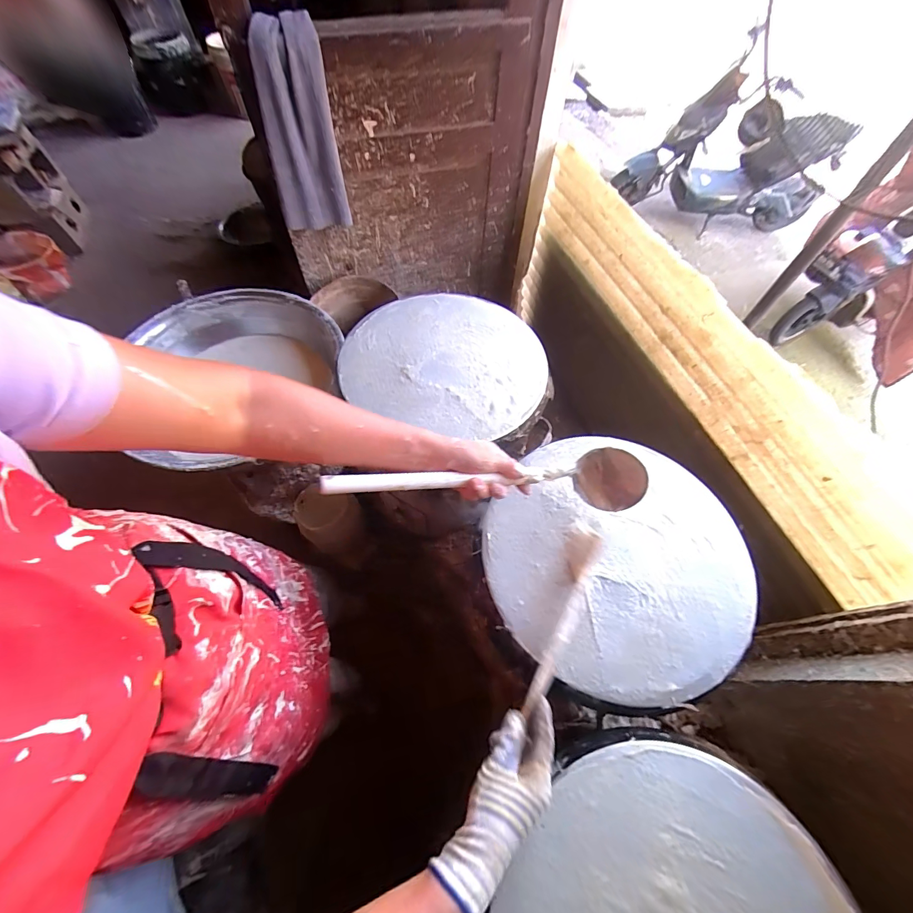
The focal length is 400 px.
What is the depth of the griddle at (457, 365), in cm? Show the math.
Endpoints: (346, 335), (548, 399)
Real span: about 39.2 cm
Apparent span = sqrt((548 - 346)^2 + (399 - 335)^2) = 212 px
Depth = focal length * real span / apparent span = 400 * 39.2 / 212 = 74.0 cm
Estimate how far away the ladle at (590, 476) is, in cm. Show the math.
Endpoints: (319, 478), (648, 478)
Real span: about 40.2 cm
Apparent span = 648 - 319 = 329 px
Depth = focal length * real span / apparent span = 400 * 40.2 / 329 = 48.9 cm
